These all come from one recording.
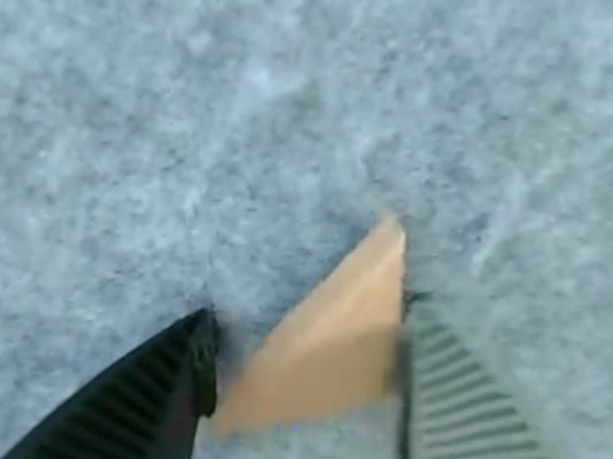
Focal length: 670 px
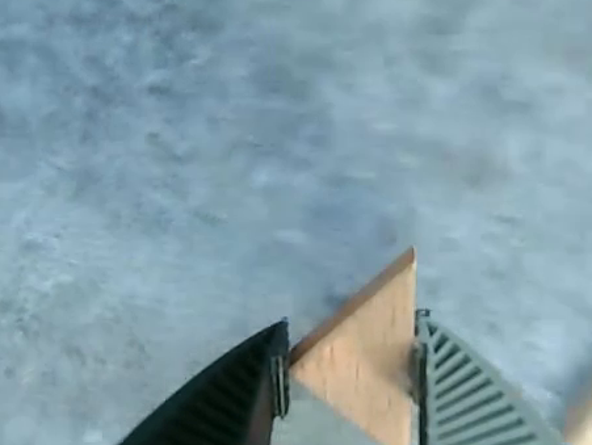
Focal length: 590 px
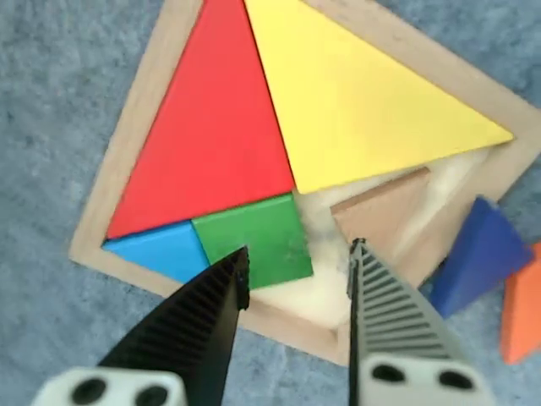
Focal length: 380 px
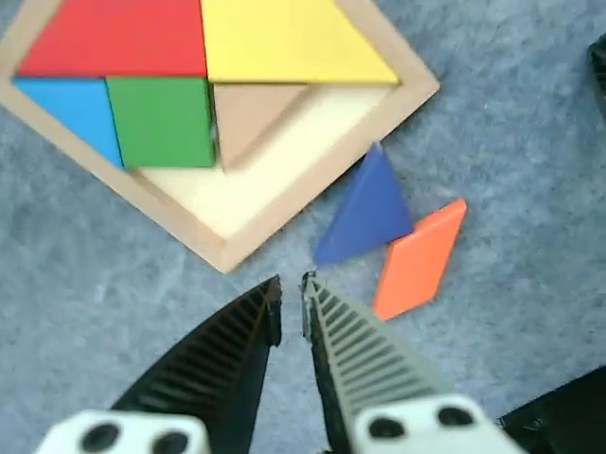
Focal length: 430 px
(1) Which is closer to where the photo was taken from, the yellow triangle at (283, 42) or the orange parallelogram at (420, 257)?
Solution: the yellow triangle
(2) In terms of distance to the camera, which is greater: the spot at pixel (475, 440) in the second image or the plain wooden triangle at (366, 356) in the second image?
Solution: the plain wooden triangle at (366, 356) in the second image
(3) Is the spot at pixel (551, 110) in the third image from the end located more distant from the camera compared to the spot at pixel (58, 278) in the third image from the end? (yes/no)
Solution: no
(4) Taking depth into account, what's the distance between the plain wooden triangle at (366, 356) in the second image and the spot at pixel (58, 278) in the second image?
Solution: 7.2 centimeters
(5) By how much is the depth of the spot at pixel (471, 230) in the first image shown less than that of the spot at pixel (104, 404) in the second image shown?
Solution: 4.0 centimeters
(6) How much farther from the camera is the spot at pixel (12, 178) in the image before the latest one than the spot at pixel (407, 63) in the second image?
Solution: 2.4 centimeters
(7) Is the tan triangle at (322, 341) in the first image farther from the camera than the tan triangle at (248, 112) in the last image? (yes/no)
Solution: no
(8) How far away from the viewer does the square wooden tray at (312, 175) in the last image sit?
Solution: 17.1 centimeters
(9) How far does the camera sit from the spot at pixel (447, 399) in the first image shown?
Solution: 9.8 centimeters
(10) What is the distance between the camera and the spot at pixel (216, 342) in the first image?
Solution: 11.5 centimeters
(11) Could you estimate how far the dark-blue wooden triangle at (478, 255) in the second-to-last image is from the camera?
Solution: 13.2 centimeters
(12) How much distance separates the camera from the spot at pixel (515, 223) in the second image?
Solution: 12.2 centimeters
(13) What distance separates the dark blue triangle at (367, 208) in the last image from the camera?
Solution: 17.3 centimeters
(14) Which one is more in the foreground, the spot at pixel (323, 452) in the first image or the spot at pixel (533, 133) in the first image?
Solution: the spot at pixel (533, 133) in the first image
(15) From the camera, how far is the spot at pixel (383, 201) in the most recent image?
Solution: 17.3 centimeters
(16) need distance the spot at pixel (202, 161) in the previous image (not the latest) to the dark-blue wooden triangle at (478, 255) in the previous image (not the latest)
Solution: 9.8 centimeters
